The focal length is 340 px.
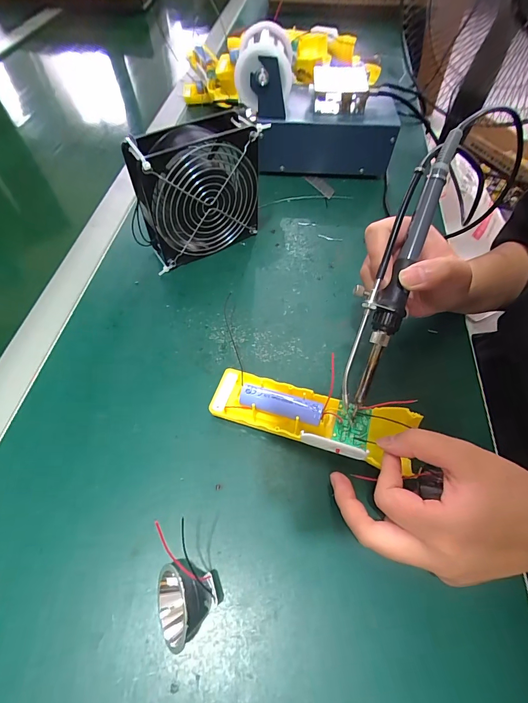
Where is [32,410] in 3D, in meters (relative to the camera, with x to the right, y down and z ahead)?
(-0.195, 0.050, 0.287)

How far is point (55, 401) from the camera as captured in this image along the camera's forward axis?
0.292 meters

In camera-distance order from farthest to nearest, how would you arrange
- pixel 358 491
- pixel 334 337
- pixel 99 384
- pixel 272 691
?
pixel 334 337, pixel 99 384, pixel 358 491, pixel 272 691

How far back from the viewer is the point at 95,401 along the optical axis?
0.971ft

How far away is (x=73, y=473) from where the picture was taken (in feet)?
0.860

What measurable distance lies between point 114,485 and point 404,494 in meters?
0.206

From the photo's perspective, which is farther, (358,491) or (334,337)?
(334,337)

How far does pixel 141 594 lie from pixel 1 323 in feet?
3.644

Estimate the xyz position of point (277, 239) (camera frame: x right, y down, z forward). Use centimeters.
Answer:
(1.7, -13.4, 40.9)

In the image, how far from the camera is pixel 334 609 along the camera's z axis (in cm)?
22.0

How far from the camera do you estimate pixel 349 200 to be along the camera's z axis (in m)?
0.449

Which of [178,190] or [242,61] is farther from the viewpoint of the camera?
[242,61]

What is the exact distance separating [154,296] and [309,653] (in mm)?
323

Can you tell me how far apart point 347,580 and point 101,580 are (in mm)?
166

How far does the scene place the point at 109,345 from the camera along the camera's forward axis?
32.6 centimetres

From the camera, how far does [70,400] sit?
29.4 centimetres

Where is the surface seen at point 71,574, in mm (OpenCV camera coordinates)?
(-131, 152, 231)

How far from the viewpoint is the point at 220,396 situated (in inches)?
11.25

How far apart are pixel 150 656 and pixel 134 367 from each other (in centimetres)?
20.9

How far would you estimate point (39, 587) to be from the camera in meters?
0.228

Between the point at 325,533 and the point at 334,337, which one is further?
the point at 334,337

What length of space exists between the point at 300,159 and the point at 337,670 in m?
0.513

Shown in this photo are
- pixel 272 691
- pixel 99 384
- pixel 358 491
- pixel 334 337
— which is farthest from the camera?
pixel 334 337
